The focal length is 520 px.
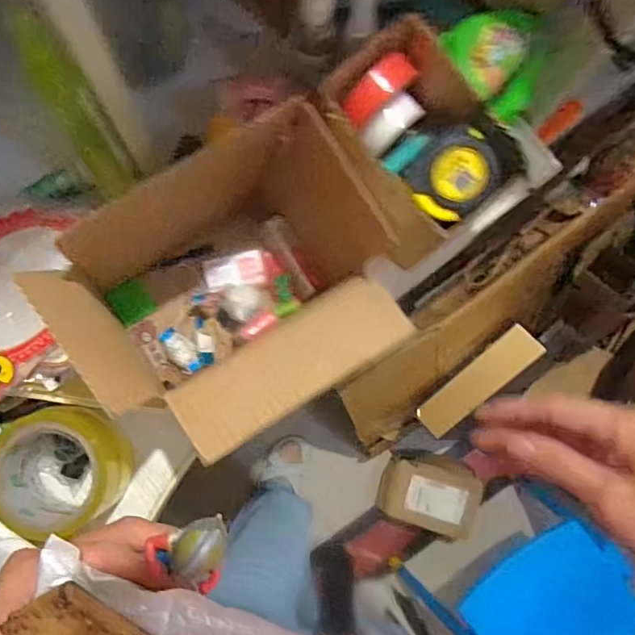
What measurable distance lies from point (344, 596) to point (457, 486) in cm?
37.4

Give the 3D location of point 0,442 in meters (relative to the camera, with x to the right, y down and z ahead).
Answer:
(-0.252, 0.098, 0.376)

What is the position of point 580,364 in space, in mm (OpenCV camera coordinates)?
(511, 100, 1098)

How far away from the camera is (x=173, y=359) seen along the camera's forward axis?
43.6 centimetres

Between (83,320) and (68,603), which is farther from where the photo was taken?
(83,320)

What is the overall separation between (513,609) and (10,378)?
37.79 inches

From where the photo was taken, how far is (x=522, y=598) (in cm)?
94.9

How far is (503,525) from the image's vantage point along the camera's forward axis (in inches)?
42.20

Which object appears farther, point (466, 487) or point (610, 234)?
point (466, 487)

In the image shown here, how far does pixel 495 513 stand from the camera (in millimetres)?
1083

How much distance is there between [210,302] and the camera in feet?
1.48

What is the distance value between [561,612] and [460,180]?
33.46 inches

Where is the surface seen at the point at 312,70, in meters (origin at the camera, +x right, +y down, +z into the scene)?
(-0.007, -0.195, 0.453)

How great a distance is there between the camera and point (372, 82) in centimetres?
43.3

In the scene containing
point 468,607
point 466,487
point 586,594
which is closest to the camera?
point 586,594

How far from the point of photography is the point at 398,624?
43.83 inches

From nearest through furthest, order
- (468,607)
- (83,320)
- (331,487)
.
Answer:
1. (83,320)
2. (468,607)
3. (331,487)

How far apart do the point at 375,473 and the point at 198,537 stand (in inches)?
46.44

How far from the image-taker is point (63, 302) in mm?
310

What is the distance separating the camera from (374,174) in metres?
0.42

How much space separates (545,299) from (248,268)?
69.8cm

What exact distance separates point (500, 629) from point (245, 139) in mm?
1005
